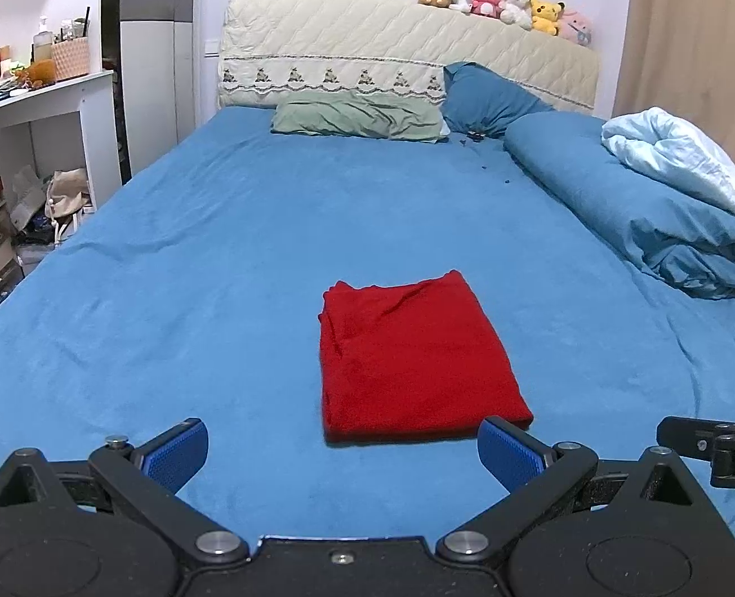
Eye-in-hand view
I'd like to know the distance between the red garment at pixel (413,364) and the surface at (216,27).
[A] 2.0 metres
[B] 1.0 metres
[A] 2.0 metres

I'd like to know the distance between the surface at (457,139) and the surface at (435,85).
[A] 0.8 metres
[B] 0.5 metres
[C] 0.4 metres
[C] 0.4 metres

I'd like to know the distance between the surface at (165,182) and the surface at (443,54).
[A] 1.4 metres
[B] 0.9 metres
[A] 1.4 metres

